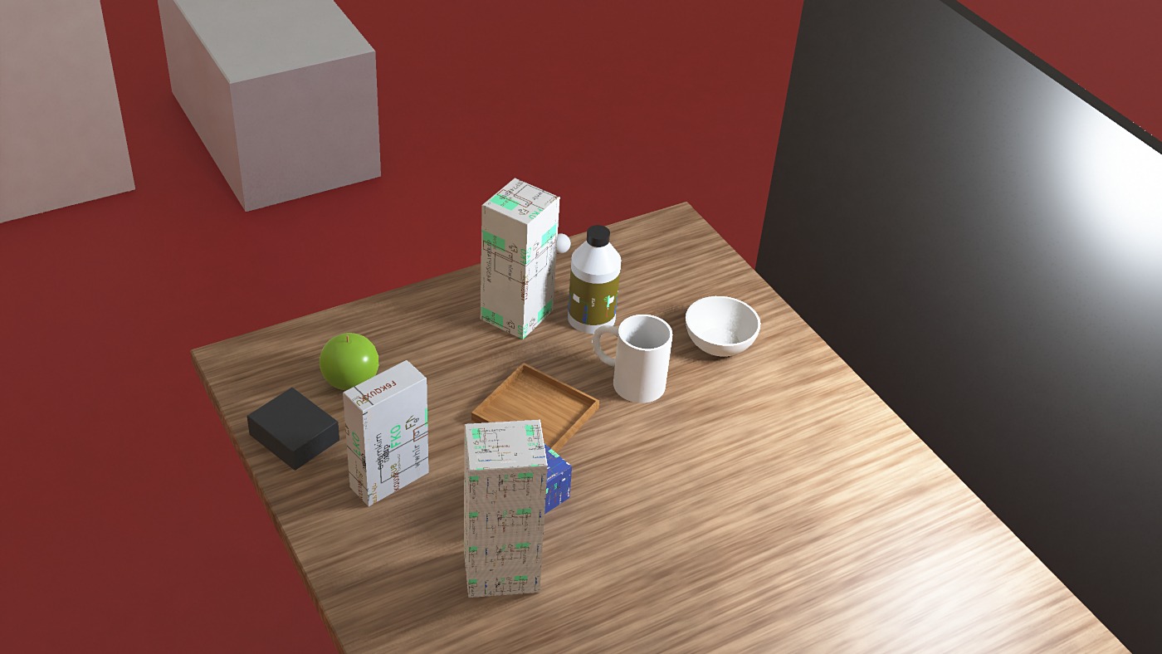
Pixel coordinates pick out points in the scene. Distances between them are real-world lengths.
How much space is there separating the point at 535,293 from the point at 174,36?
2.143 m

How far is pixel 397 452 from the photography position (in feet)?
5.283

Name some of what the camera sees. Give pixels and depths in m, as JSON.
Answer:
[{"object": "mug", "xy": [638, 357], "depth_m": 1.733}, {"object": "tray", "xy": [539, 403], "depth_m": 1.769}]

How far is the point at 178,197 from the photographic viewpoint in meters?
3.500

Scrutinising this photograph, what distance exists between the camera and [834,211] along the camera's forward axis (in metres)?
2.075

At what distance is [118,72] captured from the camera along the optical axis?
3911 mm

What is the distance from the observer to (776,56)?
13.738ft

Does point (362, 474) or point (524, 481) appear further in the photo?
point (362, 474)

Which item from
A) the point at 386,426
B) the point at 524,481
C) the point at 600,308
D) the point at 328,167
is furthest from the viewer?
the point at 328,167

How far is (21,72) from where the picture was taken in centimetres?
317.3

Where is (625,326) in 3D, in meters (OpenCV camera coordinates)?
(0.056, -0.001, 1.769)

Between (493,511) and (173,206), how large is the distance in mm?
2276

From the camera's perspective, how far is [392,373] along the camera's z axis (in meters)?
1.572

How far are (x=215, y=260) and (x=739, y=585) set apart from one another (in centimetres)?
209.0

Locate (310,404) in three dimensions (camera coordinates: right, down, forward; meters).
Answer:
(-0.329, 0.094, 1.701)

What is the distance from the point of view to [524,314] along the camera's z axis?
6.014ft

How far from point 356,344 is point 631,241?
0.482 m

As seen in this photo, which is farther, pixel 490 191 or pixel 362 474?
pixel 490 191
